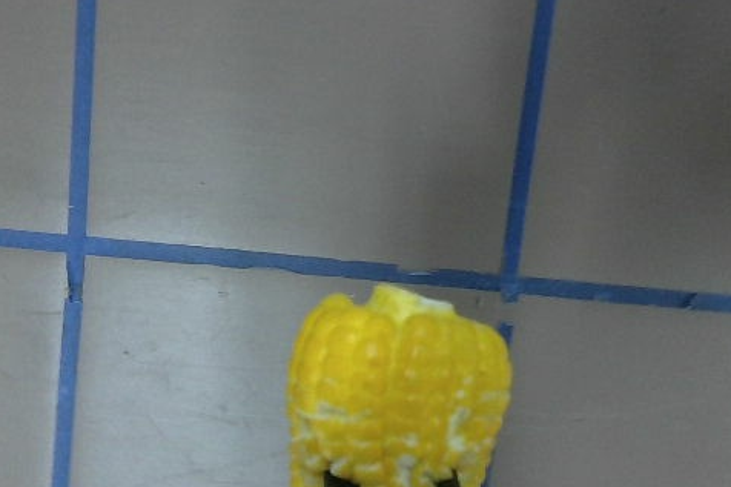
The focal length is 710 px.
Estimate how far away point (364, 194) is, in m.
0.38
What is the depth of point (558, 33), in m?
0.37
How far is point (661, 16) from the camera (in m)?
0.37
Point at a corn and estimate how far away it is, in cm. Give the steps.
Pixel: (398, 381)
Endpoints: (291, 430), (480, 481)
Span in the image = √((480 - 291)² + (481 - 430)²) = 196 px
Physical span ≈ 4.2 cm
Distance = focal length · physical span / span in the image = 710 · 4.2 / 196 = 15.2 cm
